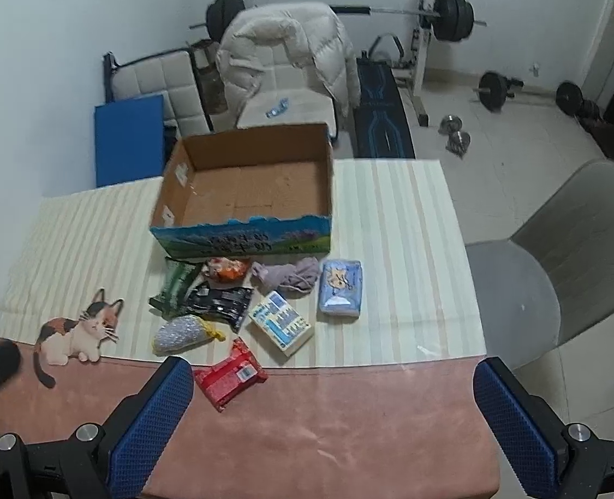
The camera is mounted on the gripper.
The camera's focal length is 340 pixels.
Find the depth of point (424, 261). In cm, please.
Approximately 61.0 centimeters.
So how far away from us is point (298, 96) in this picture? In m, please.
It's about 1.417 meters away.
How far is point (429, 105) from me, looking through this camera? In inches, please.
Maybe 78.3 inches.
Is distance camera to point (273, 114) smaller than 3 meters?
Yes
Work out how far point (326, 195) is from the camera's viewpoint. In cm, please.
69.5 centimeters from the camera.
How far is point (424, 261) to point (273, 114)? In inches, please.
Roughly 40.4 inches in a straight line.
